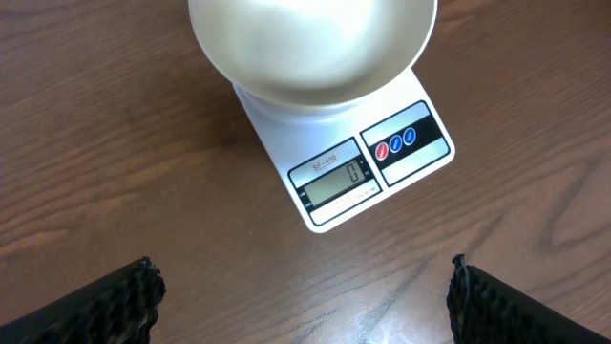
Depth-wise, along the approach, the white scale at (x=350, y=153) lies in front of the fingers by 183 mm.
The sideways correction needed to align the end effector with the white scale is 38 mm right.
